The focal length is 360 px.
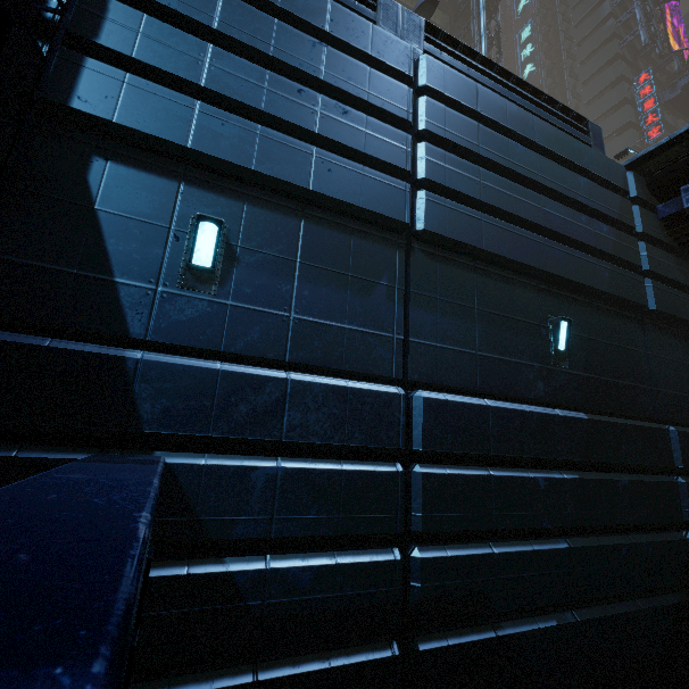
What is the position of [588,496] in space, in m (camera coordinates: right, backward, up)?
(3.80, -5.78, -2.36)

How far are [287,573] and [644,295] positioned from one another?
865cm

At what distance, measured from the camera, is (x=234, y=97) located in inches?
179

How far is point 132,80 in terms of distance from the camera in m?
4.02

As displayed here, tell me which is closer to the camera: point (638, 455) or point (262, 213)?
point (262, 213)

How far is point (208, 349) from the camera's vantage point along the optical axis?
4033mm

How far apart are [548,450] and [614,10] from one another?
58.6 m

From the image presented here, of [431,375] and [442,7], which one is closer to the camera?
[431,375]

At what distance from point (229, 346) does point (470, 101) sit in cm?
623

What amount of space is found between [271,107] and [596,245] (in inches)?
263

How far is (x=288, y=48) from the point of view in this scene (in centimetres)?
505

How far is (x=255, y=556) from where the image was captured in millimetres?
3698

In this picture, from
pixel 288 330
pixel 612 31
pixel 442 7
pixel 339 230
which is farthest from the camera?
pixel 612 31

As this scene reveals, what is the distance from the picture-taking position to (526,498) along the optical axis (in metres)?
5.24

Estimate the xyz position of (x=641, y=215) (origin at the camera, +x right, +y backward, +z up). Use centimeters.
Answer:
(685, -841, 299)

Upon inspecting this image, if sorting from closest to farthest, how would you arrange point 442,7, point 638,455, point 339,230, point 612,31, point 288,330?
point 288,330
point 339,230
point 638,455
point 442,7
point 612,31

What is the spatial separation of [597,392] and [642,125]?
46.0 meters

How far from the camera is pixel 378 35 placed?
5889 millimetres

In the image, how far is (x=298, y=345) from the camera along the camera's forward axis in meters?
4.47

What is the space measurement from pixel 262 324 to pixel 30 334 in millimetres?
2250

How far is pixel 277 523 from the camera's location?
3.77m

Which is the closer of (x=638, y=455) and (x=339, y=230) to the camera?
(x=339, y=230)

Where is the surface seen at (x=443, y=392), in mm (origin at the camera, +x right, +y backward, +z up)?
(1495, -5530, -725)
